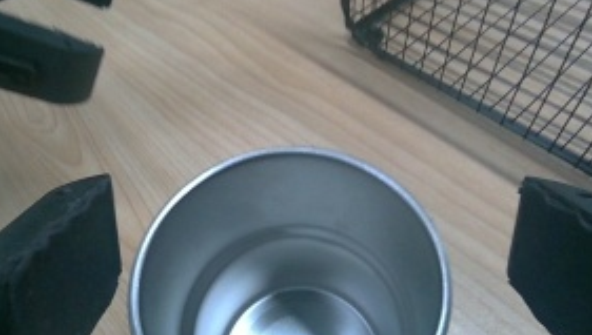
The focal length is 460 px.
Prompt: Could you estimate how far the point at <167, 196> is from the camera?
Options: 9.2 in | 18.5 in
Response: 9.2 in

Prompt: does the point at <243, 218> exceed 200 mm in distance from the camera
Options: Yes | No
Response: No

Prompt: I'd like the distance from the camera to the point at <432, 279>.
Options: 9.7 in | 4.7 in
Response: 4.7 in

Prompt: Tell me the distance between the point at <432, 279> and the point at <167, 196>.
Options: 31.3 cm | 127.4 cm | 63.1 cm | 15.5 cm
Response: 15.5 cm

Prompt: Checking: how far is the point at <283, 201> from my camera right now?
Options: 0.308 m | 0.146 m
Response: 0.146 m

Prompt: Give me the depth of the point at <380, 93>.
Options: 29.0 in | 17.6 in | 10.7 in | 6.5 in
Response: 10.7 in

